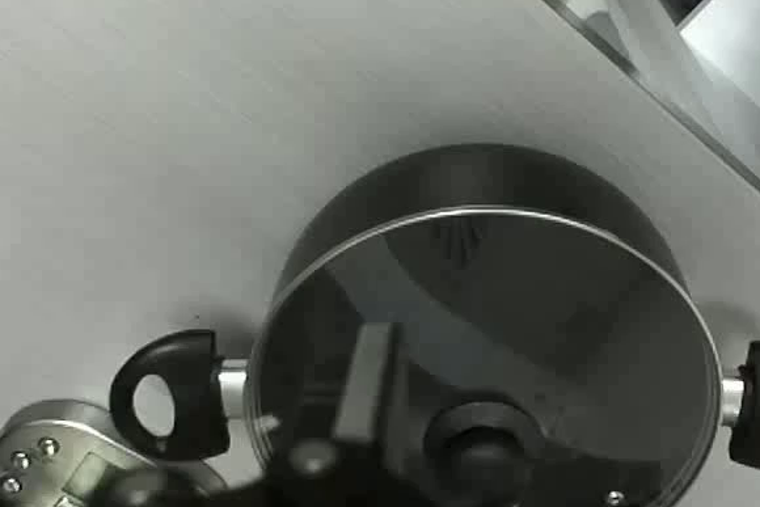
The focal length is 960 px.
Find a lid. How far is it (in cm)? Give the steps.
Position in the image: (554, 410)
Endpoints: (282, 296), (714, 431)
Size in the image = √((714 − 282)² + (431 − 296)²) = 453 px
Real size ≈ 23.4 cm
Distance from the camera = focal length × real size / size in the image = 960 × 23.4 / 453 = 49.6 cm
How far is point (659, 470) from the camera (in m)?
0.53
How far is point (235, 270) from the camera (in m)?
0.58
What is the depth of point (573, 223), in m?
0.45
